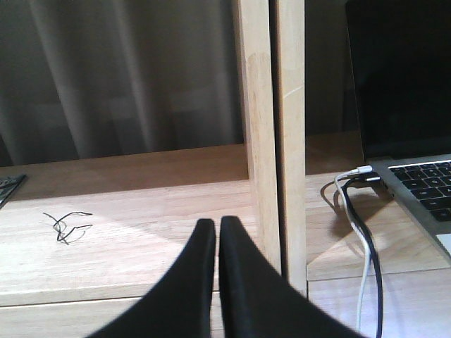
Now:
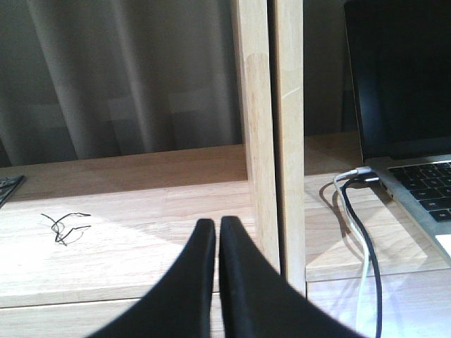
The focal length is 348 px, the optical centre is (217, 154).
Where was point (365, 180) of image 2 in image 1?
[366, 180]
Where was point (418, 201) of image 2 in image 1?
[419, 200]
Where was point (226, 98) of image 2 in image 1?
[227, 97]
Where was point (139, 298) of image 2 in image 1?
[140, 296]
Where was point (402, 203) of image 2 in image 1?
[403, 203]
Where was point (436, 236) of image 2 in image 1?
[437, 236]
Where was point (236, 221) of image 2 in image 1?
on the gripper
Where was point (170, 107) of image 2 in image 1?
[171, 106]
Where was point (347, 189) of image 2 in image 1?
[348, 189]
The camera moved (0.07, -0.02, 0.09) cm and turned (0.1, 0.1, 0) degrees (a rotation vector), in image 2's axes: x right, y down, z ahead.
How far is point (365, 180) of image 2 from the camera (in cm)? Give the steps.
Match in image 1: (366, 180)
Lens distortion: small
Corrected for the turn = (366, 180) rotated by (-0.1, -0.1, 0) degrees = (365, 181)
Disparity in y = 181 - 180 = 1 px, too small to triangulate
Estimated depth: about 43.2 cm
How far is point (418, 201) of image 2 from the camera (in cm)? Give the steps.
Match in image 1: (419, 200)
Lens distortion: small
Corrected for the turn = (419, 200) rotated by (-0.1, -0.1, 0) degrees = (418, 201)
Disparity in x = 418 - 418 = 0 px, too small to triangulate
Estimated depth: about 38.2 cm
